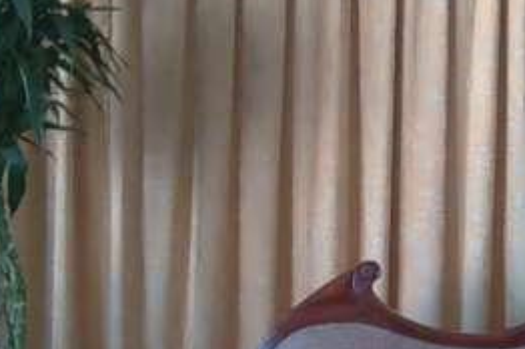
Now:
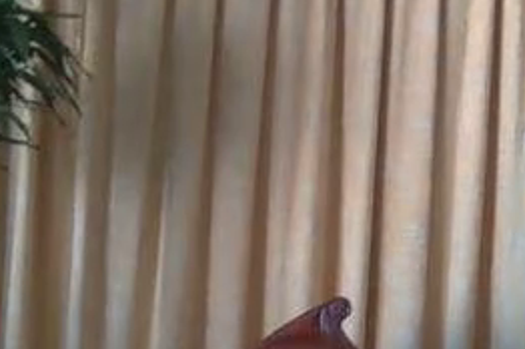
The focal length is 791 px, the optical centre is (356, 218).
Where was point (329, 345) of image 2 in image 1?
[361, 305]
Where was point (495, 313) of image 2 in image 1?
[510, 271]
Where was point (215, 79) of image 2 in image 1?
[238, 60]
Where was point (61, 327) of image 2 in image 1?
[103, 299]
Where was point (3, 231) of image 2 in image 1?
[44, 211]
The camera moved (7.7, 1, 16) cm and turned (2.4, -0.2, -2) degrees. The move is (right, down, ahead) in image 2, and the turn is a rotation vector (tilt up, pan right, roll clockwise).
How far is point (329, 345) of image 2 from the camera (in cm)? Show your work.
Match in image 1: (361, 305)
Lens distortion: small
Without the rotation = (361, 305) rotated by (-2.4, 0.2, 2) degrees = (360, 339)
Shift in x = 360 − 329 = 31 px
Pixels from centre = 360 − 356 = 4 px
Depth = (focal length × move right − pixels from centre × move ahead) ÷ shift = (791 × 7.7 − 4 × 16) ÷ 31 = (6090.7 − 64) ÷ 31 = 6026.7 ÷ 31 = 194.4 cm
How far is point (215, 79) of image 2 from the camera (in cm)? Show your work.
Match in image 1: (238, 60)
Lens distortion: small
Without the rotation = (238, 60) rotated by (-2.4, 0.2, 2) degrees = (247, 90)
Shift in x = 247 − 215 = 32 px
Pixels from centre = 247 − 356 = -109 px
Depth = (focal length × move right − pixels from centre × move ahead) ÷ shift = (791 × 7.7 − (-109) × 16) ÷ 32 = (6090.7 − (-1744)) ÷ 32 = 7834.7 ÷ 32 = 244.8 cm
